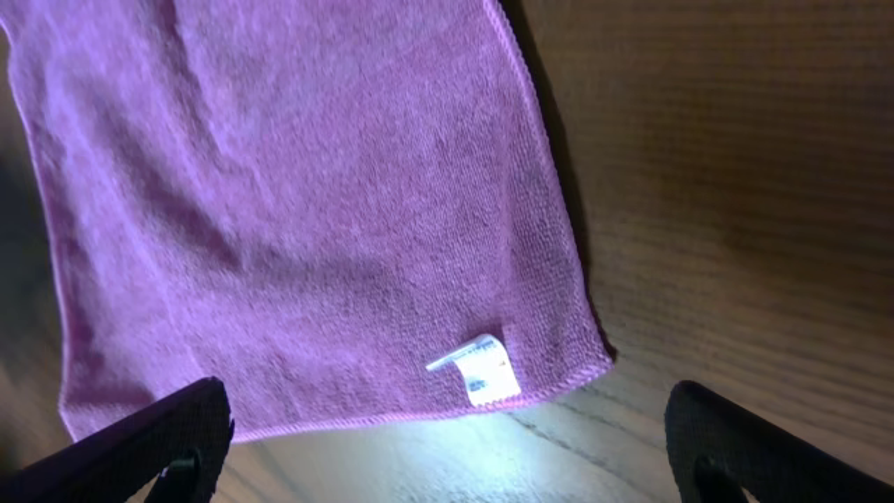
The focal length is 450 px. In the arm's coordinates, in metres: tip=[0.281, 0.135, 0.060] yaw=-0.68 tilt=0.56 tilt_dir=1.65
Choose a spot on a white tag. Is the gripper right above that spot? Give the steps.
White tag: at (479, 358)
Going straight down, the gripper lands at: (520, 345)
Error right in the image: about -0.015 m
Error up in the image: about -0.007 m
Image right, in the arm's axes = (cos(yaw), sin(yaw)) = (cos(-0.68), sin(-0.68)) = (0.778, -0.629)
Image up, in the arm's axes = (-sin(yaw), cos(yaw)) = (0.629, 0.778)
Move = error right * image right + error up * image up = -0.015 * (0.778, -0.629) + (-0.007) * (0.629, 0.778) = (-0.016, 0.004) m
Goal = tip + move = (0.281, 0.135) + (-0.016, 0.004) = (0.265, 0.139) m
Length of the move = sqrt((-0.016)^2 + 0.004^2) = 0.016 m
Lined up (within 0.02 m)? 0.016 < 0.02, so yes
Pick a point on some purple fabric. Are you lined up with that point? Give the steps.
Purple fabric: at (309, 218)
Going straight down, the gripper lands at: (520, 345)
Error right in the image: about -0.092 m
Error up in the image: about 0.044 m
Image right, in the arm's axes = (cos(yaw), sin(yaw)) = (cos(-0.68), sin(-0.68)) = (0.778, -0.629)
Image up, in the arm's axes = (-sin(yaw), cos(yaw)) = (0.629, 0.778)
Move = error right * image right + error up * image up = -0.092 * (0.778, -0.629) + 0.044 * (0.629, 0.778) = (-0.044, 0.092) m
Goal = tip + move = (0.281, 0.135) + (-0.044, 0.092) = (0.237, 0.227) m
Length of the move = sqrt((-0.044)^2 + 0.092^2) = 0.102 m
Lined up (within 0.02 m)? 0.102 >= 0.02, so no
